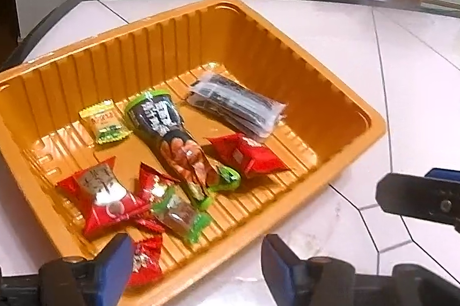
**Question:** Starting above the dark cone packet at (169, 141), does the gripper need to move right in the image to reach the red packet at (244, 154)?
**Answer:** Yes.

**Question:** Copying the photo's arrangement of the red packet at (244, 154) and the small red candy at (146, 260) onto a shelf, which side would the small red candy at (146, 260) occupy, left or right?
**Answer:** Left.

